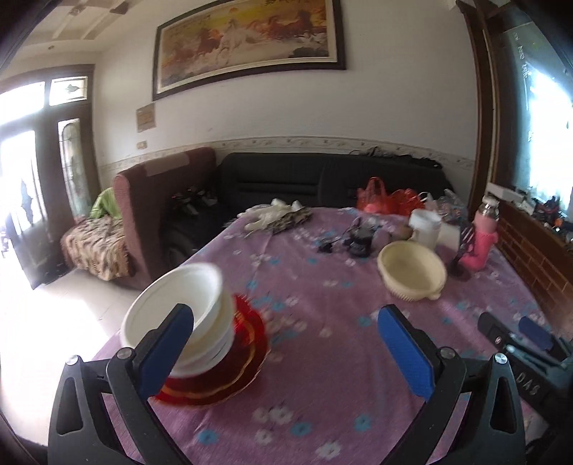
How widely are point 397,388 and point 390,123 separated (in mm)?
1785

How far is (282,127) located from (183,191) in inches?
36.76

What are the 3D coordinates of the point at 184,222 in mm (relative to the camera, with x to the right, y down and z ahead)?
(-644, -117, 1298)

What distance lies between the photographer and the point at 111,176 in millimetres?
2216

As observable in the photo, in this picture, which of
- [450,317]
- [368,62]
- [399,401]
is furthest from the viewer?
[368,62]

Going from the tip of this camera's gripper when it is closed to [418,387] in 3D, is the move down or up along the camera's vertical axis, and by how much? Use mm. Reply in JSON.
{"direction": "down", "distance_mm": 21}

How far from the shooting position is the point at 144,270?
127.1cm

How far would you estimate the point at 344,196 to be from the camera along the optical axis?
4.766ft

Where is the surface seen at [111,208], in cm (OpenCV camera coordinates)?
(-193.4, -35.8, 184.9)

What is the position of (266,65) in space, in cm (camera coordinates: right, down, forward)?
(-16.0, -144.8, 138.0)

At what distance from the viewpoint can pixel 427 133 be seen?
1368 mm

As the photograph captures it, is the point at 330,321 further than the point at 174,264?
No

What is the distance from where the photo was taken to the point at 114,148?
6.646ft

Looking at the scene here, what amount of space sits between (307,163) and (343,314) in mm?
1381

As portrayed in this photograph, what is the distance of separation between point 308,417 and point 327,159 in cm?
157.0

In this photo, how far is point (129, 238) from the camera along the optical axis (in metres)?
1.166

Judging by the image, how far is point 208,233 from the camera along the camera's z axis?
1376mm

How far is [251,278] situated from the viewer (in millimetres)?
434

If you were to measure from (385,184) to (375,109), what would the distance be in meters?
0.639

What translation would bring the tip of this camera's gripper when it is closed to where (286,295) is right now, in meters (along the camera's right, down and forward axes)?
(0.001, 0.064, 0.262)

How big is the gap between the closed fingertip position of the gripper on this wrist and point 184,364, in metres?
0.139

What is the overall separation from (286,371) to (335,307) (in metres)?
0.148

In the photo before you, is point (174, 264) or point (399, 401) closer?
point (399, 401)

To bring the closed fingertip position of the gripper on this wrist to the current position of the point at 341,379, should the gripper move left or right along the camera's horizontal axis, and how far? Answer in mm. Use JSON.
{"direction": "right", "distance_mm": 72}

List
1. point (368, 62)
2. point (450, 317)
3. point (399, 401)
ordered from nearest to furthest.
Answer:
point (399, 401), point (450, 317), point (368, 62)

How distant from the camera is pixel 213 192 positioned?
5.410 ft

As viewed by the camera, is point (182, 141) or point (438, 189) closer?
point (438, 189)
